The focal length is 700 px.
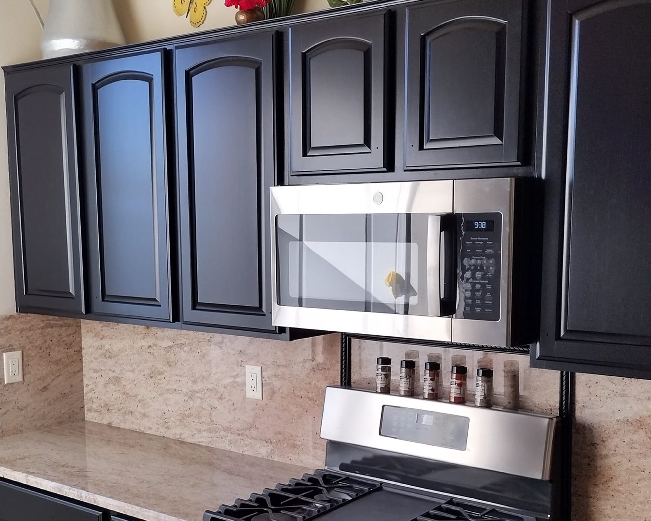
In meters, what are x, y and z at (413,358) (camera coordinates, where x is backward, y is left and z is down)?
(-2.05, -0.26, 0.29)

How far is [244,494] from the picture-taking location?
6.71 ft

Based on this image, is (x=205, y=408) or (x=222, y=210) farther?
(x=205, y=408)

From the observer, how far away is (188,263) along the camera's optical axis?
83.8 inches

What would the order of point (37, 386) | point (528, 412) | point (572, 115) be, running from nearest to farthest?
point (572, 115), point (528, 412), point (37, 386)

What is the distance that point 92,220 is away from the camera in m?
2.39

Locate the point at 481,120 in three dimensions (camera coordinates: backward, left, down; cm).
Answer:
(-157, -35, -31)

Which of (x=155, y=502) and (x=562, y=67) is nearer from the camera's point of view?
(x=562, y=67)

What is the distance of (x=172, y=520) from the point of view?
1.87 metres

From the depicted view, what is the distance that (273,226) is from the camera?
1.90m

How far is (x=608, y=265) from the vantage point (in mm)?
1446

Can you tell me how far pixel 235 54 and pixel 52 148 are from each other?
883 mm

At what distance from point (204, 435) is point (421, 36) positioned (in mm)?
1633

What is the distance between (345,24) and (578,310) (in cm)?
89

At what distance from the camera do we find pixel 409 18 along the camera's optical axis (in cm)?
166

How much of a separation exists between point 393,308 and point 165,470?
3.51ft

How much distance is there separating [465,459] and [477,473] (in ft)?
0.15

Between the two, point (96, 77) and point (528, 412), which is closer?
point (528, 412)

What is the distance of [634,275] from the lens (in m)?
1.42

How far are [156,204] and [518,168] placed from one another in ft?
3.77

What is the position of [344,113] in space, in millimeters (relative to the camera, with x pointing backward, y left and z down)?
(-1772, -48, -371)

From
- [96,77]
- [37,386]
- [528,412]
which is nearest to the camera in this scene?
[528,412]

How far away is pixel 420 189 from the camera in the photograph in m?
1.64
